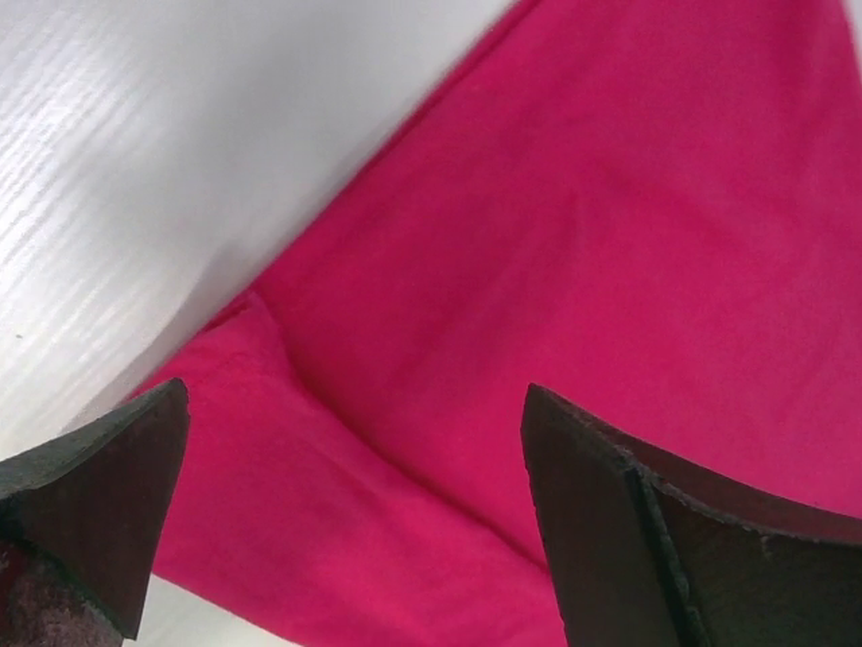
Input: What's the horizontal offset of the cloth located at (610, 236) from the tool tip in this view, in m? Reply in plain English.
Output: The lateral shift required before the jaws line up with the cloth located at (610, 236) is 0.103 meters to the right.
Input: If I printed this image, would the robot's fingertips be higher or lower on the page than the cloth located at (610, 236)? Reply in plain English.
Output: In the image, the robot's fingertips appear lower than the cloth located at (610, 236).
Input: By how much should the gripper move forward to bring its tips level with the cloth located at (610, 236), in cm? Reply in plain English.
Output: Measured along the approach axis, the fingertips are short of the cloth located at (610, 236) by 9.6 centimeters.
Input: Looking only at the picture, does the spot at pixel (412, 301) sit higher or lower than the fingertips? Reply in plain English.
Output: In the picture, the spot at pixel (412, 301) appears higher than the fingertips.
